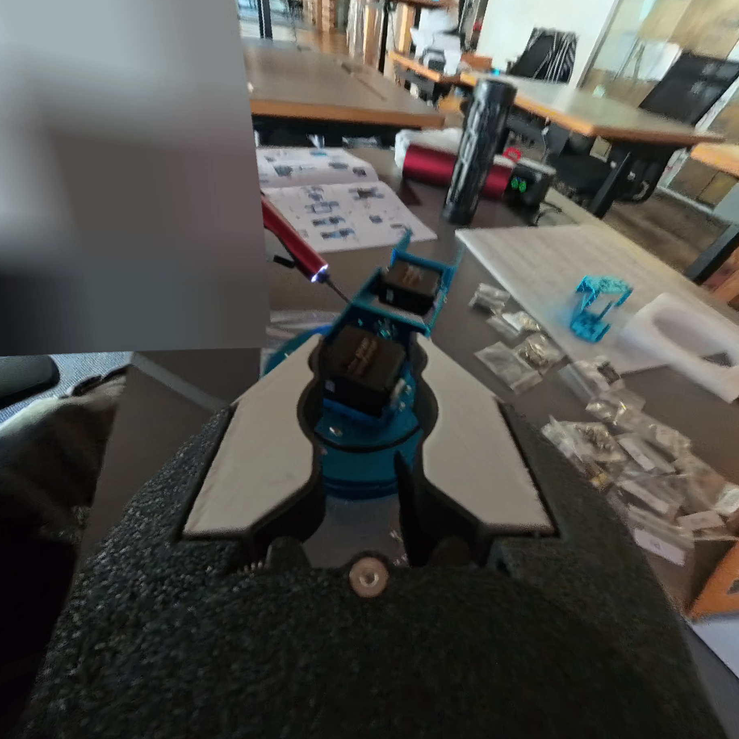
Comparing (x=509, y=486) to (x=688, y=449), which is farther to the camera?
(x=688, y=449)

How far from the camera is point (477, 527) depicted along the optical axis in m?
0.06

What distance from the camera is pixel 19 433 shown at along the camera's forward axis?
38.4cm

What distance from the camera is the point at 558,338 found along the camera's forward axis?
1.203 ft

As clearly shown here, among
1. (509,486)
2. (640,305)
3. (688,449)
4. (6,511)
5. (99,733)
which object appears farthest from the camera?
(640,305)

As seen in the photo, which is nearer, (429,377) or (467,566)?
(467,566)

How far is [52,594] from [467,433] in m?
0.39

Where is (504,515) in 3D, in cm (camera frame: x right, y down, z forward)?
(2.7, 2.9, 6.4)

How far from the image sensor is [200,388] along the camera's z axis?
0.28 m

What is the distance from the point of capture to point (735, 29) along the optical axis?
2828mm

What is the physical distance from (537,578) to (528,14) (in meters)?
7.08

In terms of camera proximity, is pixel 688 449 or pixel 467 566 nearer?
pixel 467 566

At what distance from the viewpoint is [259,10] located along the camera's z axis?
279.4 cm

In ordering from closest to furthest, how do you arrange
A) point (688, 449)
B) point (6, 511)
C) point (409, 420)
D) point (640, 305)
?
1. point (409, 420)
2. point (688, 449)
3. point (6, 511)
4. point (640, 305)

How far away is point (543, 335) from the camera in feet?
1.22

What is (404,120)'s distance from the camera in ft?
3.51

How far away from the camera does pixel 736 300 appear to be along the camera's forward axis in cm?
191.2

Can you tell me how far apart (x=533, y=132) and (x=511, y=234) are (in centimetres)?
147.5

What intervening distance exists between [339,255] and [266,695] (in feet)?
1.47

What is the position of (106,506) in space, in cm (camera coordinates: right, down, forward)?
(-16.9, 8.8, 21.2)

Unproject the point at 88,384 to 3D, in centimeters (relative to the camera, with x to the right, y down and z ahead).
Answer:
(-38.3, 1.9, 45.2)

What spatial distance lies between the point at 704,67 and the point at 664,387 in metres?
2.57

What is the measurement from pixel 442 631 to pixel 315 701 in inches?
0.72
